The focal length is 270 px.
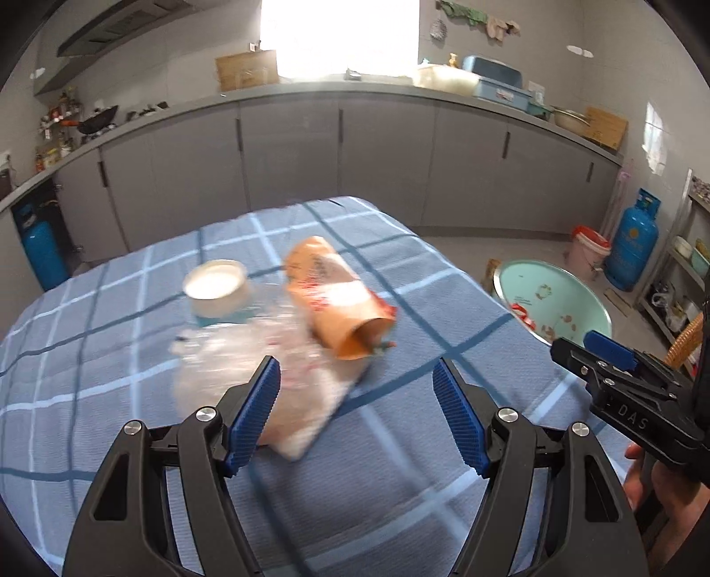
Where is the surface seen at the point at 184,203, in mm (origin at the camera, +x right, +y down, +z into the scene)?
(-818, -421, 1075)

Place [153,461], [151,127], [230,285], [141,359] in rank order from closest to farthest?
[153,461] → [230,285] → [141,359] → [151,127]

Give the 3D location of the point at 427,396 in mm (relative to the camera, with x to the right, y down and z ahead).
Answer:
(61, 90, 218)

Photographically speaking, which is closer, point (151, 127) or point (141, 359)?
point (141, 359)

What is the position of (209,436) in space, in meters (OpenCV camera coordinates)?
(-0.043, 0.043, 0.064)

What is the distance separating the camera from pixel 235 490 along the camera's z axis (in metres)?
0.14

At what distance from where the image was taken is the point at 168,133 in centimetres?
84.4

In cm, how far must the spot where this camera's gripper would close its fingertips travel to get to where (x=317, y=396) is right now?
8.4

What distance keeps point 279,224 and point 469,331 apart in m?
0.34

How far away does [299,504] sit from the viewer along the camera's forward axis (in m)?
0.14

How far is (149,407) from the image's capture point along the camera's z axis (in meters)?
0.18

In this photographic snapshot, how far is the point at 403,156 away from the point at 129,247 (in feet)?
5.00

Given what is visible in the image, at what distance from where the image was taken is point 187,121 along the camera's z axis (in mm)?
834

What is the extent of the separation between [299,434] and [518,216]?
1652 mm

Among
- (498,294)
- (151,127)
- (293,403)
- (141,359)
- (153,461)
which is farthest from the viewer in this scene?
(151,127)

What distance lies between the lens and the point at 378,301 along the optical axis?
20.7cm

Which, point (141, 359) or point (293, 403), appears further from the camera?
point (141, 359)

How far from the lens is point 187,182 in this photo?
1016 mm

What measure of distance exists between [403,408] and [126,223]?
158.1cm

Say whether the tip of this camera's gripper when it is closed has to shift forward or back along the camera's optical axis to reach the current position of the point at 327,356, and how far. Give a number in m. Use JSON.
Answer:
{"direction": "forward", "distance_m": 0.086}

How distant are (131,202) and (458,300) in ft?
4.94

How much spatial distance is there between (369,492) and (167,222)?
143.8cm

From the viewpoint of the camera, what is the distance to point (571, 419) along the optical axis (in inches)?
6.90

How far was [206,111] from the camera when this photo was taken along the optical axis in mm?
832

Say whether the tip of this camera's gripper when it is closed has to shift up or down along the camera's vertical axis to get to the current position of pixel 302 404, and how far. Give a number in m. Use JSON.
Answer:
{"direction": "down", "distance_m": 0.035}

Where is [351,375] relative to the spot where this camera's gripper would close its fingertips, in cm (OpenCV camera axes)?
(-0.3, 3.4, 8.6)

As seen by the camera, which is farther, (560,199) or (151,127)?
(560,199)
